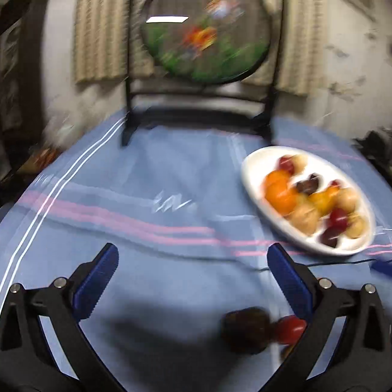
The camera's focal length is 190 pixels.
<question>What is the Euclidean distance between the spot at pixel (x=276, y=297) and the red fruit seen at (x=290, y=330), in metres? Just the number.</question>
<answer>0.048</answer>
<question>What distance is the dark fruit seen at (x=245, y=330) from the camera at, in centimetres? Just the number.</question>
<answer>11.8</answer>
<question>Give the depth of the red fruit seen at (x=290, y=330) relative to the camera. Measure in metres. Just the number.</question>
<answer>0.114</answer>
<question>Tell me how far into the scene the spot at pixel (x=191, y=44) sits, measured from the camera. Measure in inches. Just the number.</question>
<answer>11.8</answer>
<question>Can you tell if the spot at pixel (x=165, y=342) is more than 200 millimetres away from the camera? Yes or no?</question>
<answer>No.</answer>
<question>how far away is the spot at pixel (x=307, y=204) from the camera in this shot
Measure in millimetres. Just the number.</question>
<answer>217</answer>
